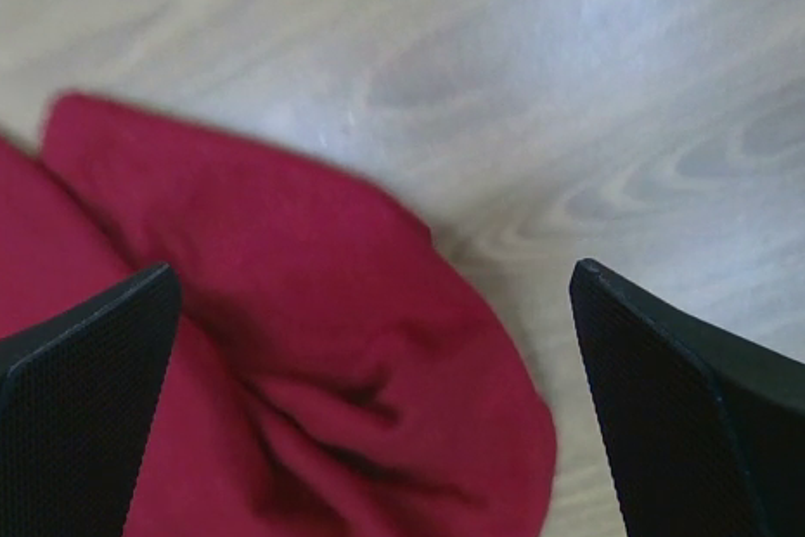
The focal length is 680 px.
I'm aiming for the red cloth at pixel column 352, row 446: left or right from here?
Left, as far as I can tell.
How far ahead of the fingertips, in the direction they point, is the red cloth at pixel column 352, row 446? Report lengths in centimeters.
1.0 cm or so.
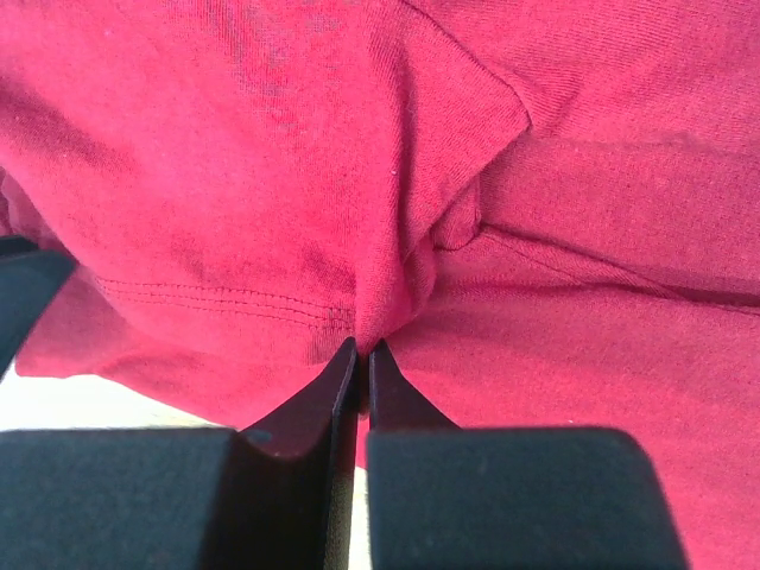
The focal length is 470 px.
I'm aiming for the red cloth at pixel column 507, row 189: left or right from here?
Right, as far as I can tell.
How far ahead of the fingertips, in the direction they point, is the red cloth at pixel column 507, row 189? Report lengths in centimeters.
2.4 cm or so.
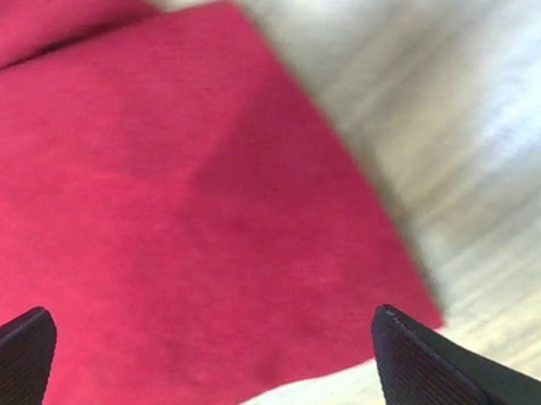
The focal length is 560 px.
I'm aiming for the red cloth at pixel column 135, row 179: left or right from here?
Left, as far as I can tell.
How far ahead of the fingertips, in the direction they point, is the red cloth at pixel column 135, row 179? Report lengths in centimeters.
6.1 cm or so.
